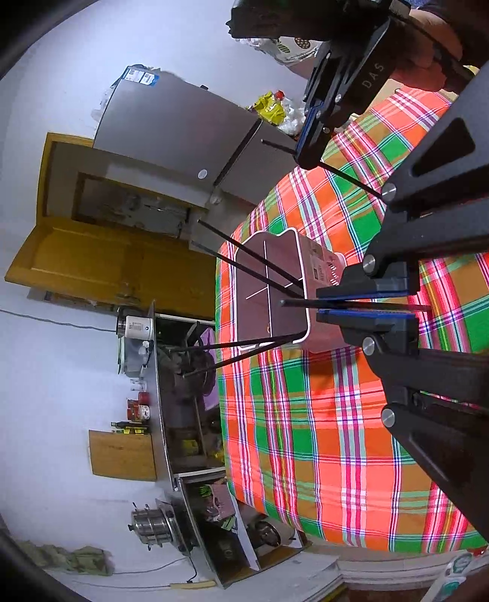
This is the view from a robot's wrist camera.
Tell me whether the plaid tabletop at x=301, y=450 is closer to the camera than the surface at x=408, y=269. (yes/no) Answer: No.
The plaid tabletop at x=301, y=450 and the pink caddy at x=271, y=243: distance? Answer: Straight line: 333 mm.
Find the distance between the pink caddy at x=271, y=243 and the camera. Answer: The depth is 314 mm.
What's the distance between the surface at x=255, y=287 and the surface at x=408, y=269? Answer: It's about 273 mm.
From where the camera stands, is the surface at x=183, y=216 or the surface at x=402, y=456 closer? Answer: Looks like the surface at x=402, y=456.
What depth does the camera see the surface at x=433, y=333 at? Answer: 219 mm from the camera.
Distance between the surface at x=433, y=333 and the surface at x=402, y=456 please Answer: approx 159 mm
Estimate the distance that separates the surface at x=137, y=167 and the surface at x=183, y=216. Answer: Straight line: 1440 mm.
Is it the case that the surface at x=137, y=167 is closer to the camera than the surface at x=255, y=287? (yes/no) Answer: No.
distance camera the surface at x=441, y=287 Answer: Looks like 219 mm.
